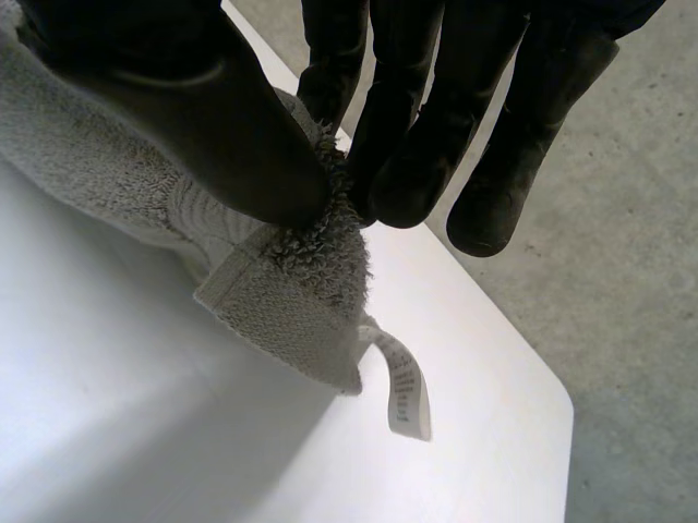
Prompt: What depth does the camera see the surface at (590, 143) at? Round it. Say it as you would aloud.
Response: sixty-two centimetres

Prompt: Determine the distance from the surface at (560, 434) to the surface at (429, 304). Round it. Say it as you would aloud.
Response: twenty-six centimetres

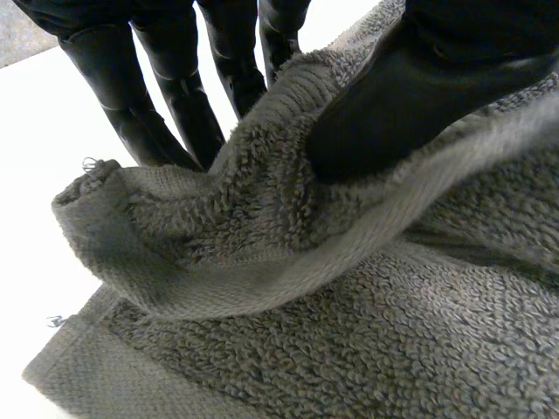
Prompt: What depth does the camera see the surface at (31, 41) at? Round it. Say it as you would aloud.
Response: fifty-one centimetres

